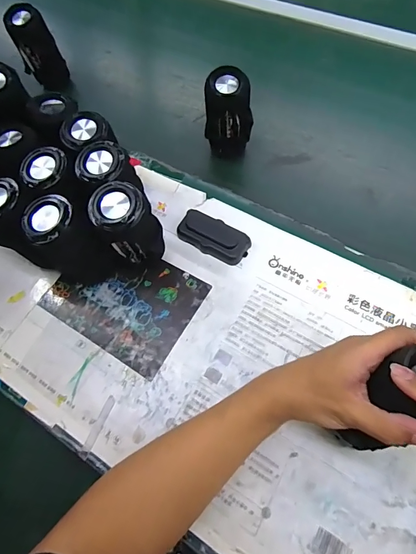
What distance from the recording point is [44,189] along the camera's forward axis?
43.9cm

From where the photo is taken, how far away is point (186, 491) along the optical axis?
374mm

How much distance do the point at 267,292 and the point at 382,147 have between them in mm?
475

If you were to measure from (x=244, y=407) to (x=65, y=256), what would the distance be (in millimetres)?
264

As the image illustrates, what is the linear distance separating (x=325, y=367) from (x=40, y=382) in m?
0.351

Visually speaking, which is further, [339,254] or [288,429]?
[339,254]

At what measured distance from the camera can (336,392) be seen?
33.2 cm

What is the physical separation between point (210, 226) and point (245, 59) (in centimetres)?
50.8

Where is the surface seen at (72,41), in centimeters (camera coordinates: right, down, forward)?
(-39.9, -69.8, 101.4)

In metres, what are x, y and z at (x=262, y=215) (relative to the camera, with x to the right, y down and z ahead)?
(0.084, -0.096, 0.551)

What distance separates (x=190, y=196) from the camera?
0.566 metres

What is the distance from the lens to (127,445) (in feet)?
1.466

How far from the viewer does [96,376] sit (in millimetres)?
482

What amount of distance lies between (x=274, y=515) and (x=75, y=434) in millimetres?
239

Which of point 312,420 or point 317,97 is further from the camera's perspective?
point 317,97

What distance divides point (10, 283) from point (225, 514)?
415 millimetres

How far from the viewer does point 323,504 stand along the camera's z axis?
16.01 inches

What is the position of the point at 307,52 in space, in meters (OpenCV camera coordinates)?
(0.208, -0.472, 0.717)

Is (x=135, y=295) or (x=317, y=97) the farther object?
(x=317, y=97)

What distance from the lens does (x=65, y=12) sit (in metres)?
0.964

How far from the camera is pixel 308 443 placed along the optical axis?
430mm

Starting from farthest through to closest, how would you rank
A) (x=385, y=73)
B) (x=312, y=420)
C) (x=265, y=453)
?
(x=385, y=73)
(x=265, y=453)
(x=312, y=420)

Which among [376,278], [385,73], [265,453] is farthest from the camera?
[385,73]
